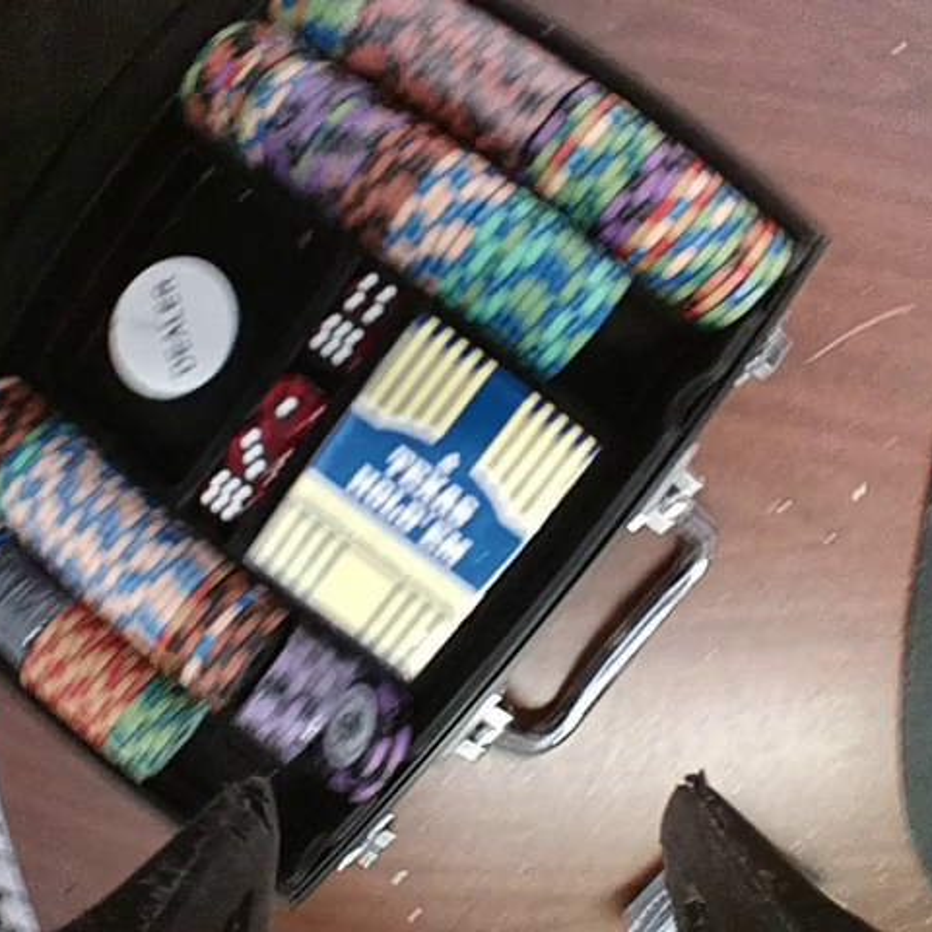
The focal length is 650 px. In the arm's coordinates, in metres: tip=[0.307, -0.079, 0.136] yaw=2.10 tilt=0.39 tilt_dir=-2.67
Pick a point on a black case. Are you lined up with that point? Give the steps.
Black case: at (101, 214)
Where the gripper would land: (465, 646)
Error right in the picture ≈ -0.116 m
Error up in the picture ≈ 0.136 m
Picture right, in the arm's axes = (cos(yaw), sin(yaw)) = (cos(2.10), sin(2.10)) = (-0.505, 0.863)
Picture up, in the arm's axes = (-sin(yaw), cos(yaw)) = (-0.863, -0.505)
Move = error right × picture right + error up × picture up = -0.116 × (-0.505, 0.863) + 0.136 × (-0.863, -0.505) = (-0.059, -0.169) m
Target = tip + move = (0.307, -0.079) + (-0.059, -0.169) = (0.248, -0.248) m
Distance to move = √((-0.059)² + (-0.169)²) = 0.179 m
Lined up (within 0.02 m)? 0.179 ≥ 0.02, so no
